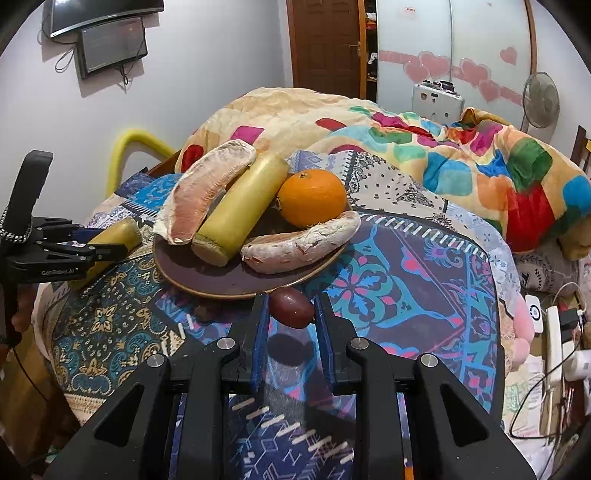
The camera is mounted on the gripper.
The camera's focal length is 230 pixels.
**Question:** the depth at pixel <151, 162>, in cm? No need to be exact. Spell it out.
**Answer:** one hundred sixteen centimetres

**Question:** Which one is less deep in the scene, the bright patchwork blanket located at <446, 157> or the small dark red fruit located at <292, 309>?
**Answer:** the small dark red fruit

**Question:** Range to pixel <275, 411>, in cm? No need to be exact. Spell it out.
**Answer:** eleven centimetres

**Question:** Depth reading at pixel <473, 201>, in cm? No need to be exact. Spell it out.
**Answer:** thirty-five centimetres

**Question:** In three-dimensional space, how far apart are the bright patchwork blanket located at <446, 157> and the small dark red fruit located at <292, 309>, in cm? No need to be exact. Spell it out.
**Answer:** fifty-three centimetres

